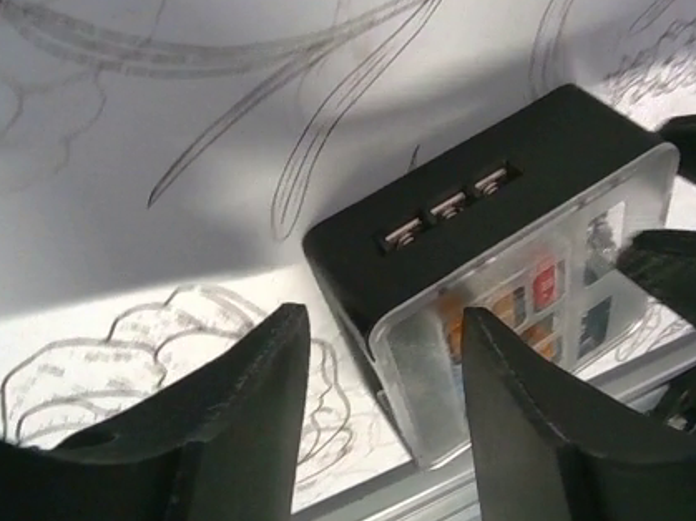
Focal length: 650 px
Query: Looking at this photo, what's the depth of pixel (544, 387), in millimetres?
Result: 92 millimetres
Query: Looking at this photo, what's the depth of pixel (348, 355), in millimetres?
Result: 201 millimetres
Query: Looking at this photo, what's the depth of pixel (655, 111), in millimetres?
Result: 199 millimetres
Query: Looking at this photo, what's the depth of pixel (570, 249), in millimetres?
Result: 154 millimetres
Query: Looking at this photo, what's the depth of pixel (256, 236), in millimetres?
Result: 151 millimetres
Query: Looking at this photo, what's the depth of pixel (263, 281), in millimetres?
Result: 162 millimetres
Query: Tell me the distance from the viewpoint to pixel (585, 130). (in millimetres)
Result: 156 millimetres
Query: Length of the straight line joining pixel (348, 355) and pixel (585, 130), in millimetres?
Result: 96 millimetres
